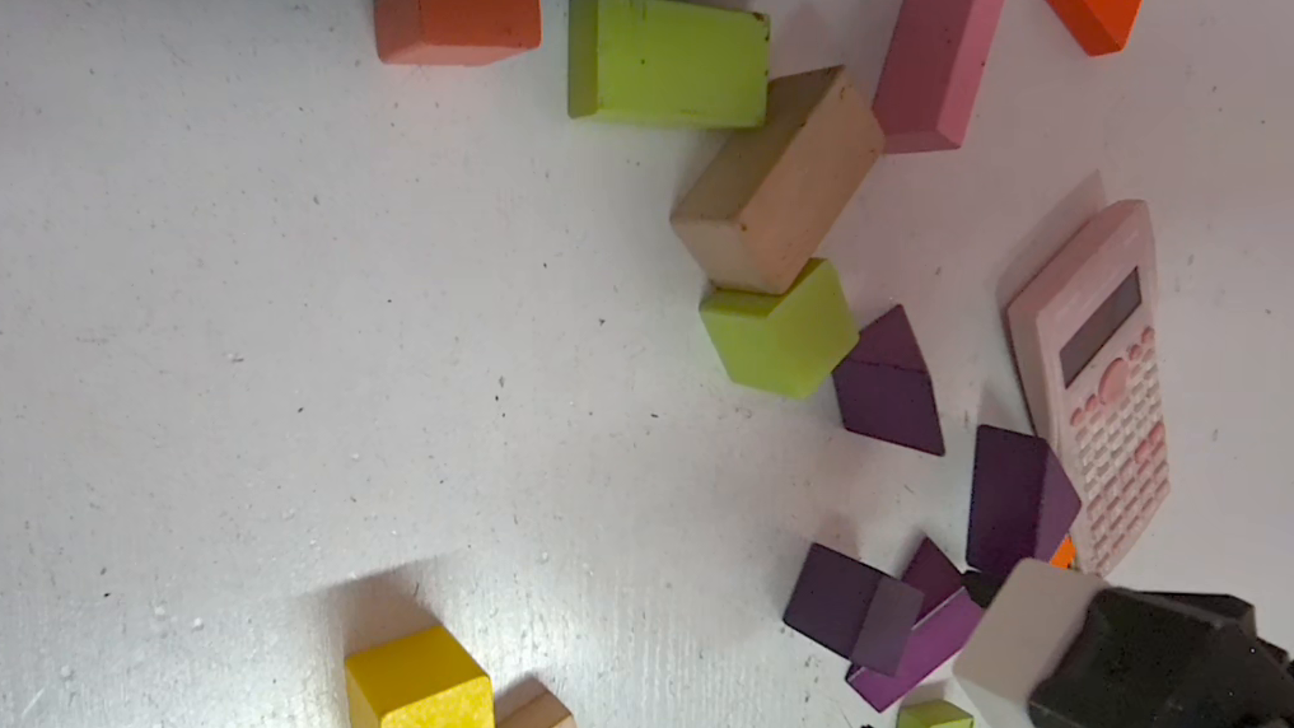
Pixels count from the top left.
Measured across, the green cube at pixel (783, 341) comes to 4 cm.
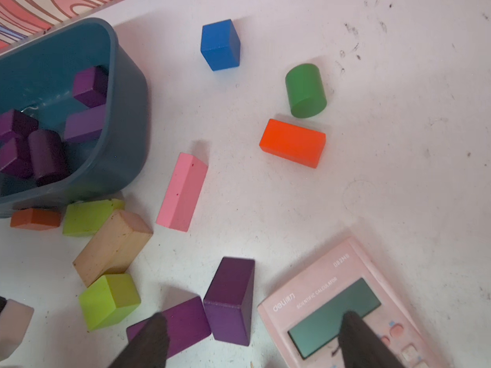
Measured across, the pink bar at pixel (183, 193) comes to 3 cm.
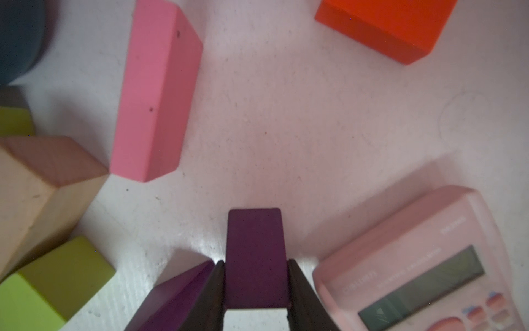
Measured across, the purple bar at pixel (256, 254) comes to 3 cm.
